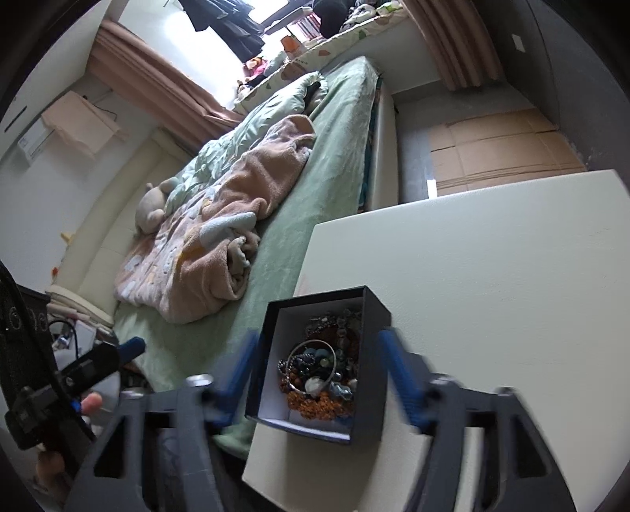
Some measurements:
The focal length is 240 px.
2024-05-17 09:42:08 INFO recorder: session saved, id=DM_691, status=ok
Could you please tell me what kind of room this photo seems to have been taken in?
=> It seems to be a bedroom.
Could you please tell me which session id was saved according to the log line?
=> The saved session id is DM_691.
please estimate depth for the box at (x=368, y=378)
Use metres.
=> 0.154 metres.
How far does the camera sit from the point at (x=155, y=212)? Use metres.
=> 1.210 metres.
what depth is the point at (x=492, y=154) at
Use metres.
=> 0.704 metres.
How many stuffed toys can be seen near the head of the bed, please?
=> Just one.
Tell me how far into the scene the point at (x=151, y=167) sits, measured from the camera. Use metres.
=> 1.758 metres.
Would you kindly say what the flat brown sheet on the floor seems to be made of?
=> It seems to be made of cardboard.
